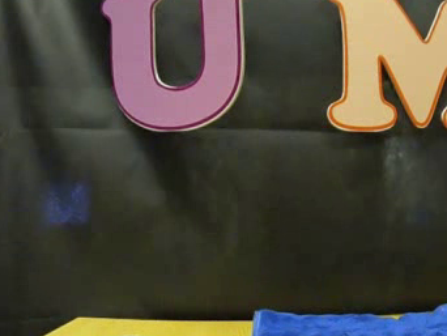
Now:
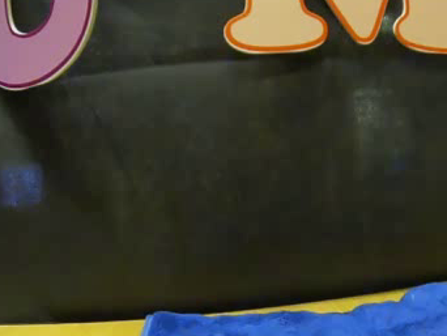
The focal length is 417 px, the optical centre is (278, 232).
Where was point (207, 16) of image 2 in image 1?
[312, 95]
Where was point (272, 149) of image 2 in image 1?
[349, 200]
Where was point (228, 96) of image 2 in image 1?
[322, 158]
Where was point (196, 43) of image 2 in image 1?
[303, 116]
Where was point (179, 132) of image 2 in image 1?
[284, 181]
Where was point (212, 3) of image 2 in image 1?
[316, 84]
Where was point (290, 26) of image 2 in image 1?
[372, 112]
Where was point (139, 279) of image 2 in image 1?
[235, 289]
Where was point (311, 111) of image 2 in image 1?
[379, 174]
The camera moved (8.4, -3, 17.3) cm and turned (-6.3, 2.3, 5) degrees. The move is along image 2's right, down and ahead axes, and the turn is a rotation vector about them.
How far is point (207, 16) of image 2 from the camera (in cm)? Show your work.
In image 1: (312, 95)
Lens distortion: too large to triangulate
Estimated depth ≈ 40.8 cm
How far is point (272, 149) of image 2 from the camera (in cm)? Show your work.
In image 1: (349, 200)
Lens distortion: too large to triangulate
Estimated depth ≈ 46.2 cm
